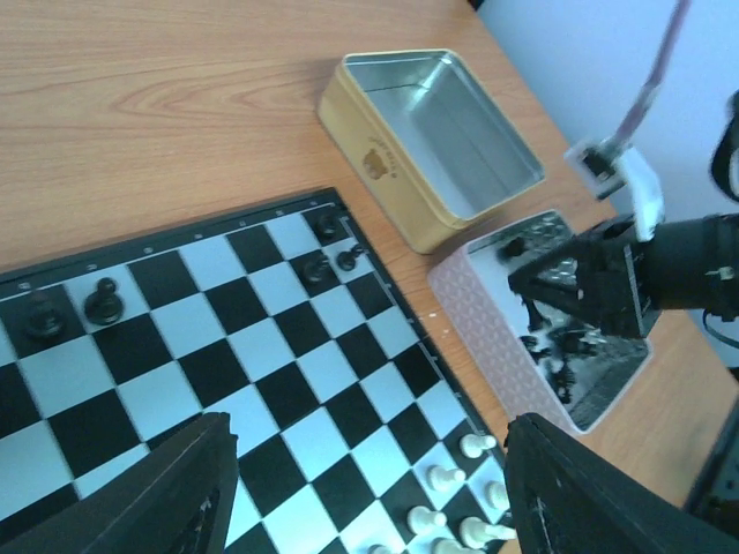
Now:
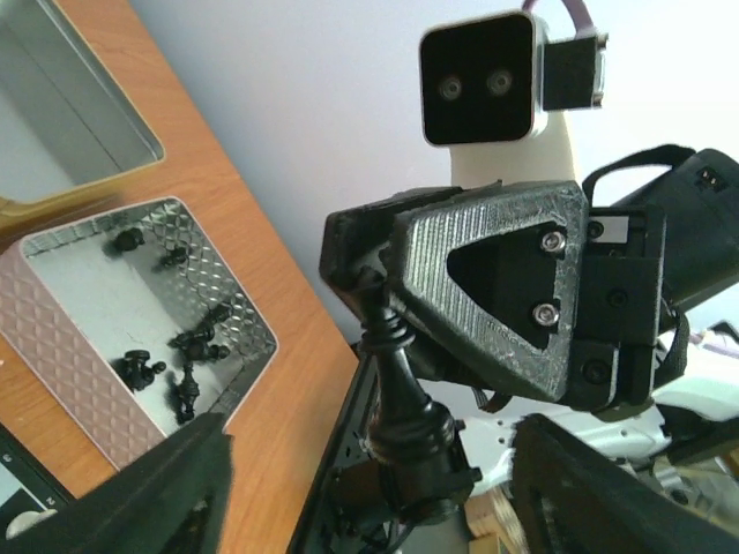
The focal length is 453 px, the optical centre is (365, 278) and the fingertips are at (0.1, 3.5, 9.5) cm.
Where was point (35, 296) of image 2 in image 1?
[472, 285]
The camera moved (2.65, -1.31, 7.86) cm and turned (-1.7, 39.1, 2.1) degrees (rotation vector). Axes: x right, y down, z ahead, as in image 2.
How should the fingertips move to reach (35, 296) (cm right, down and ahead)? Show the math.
Same point in image 1: (472, 285)
Lens distortion: small
Corrected for the turn = (472, 285) rotated by (1.7, -39.1, -2.1) degrees = (146, 273)
Disparity in x = 146 − 35 = 111 px
Pixels from centre = 146 − 365 = -219 px
Depth = (focal length × move right − pixels from centre × move ahead) ÷ disparity = (453 × 2.65 − (-219) × 7.86) ÷ 111 = (1200.45 − (-1721.34)) ÷ 111 = 2921.79 ÷ 111 = 26.3 cm
Right of the camera ≈ -19.5 cm
Down from the camera ≈ 1.0 cm
From the fingertips = (right, down, depth) − fingertips = (-19.5, 1.0, 26.3) − (0.1, 3.5, 9.5) = (-19.6, -2.5, 16.8) cm
Between the fingers? no
